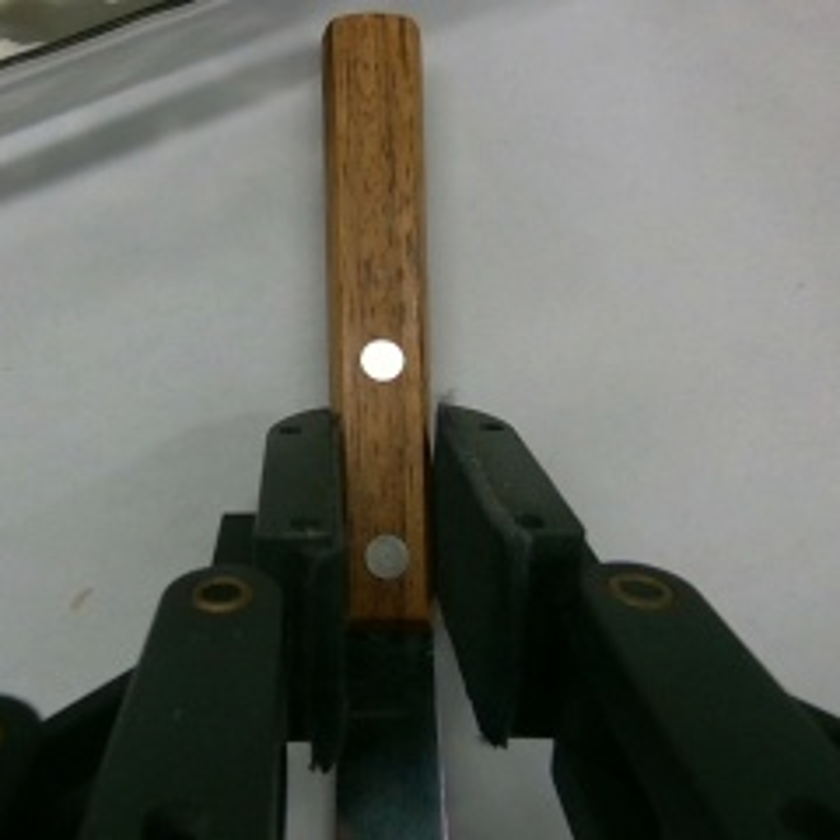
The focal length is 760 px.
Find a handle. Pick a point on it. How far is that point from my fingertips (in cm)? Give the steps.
Where the fingertips would meet: pixel (385, 471), depth ≈ 11.4 cm
Handle: pixel (369, 43), depth ≈ 10.5 cm
Ahead = object depth - fingertip depth = 10.5 - 11.4 = -0.9 cm
Right of the fingertips ≈ -0.3 cm
Down from the fingertips ≈ -6.0 cm
Distance = sqrt(ahead^2 + right^2 + down^2) = sqrt((-0.9)^2 + (-0.3)^2 + (-6.0)^2) = 6.1 cm
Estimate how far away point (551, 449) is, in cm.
11.4
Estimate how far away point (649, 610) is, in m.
0.065
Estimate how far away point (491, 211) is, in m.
0.127
